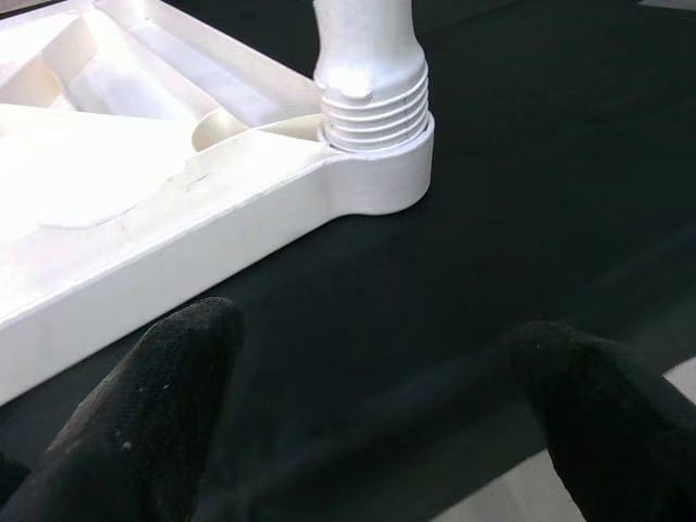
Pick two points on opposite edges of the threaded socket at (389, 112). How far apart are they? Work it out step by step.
Physical size ≈ 4.8 cm
Edge pixels: (322, 133), (428, 101)
Size in the image = √((428 − 322)² + (133 − 101)²) = 111 px
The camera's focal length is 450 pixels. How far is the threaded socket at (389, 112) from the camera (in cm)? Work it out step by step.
Distance = focal length × physical size / size in the image = 450 × 4.8 / 111 = 19.5 cm
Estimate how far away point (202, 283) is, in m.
0.189
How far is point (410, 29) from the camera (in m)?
0.171
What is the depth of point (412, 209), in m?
0.216
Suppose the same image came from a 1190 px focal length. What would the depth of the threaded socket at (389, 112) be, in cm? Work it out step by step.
Distance = focal length × physical size / size in the image = 1190 × 4.8 / 111 = 51.5 cm
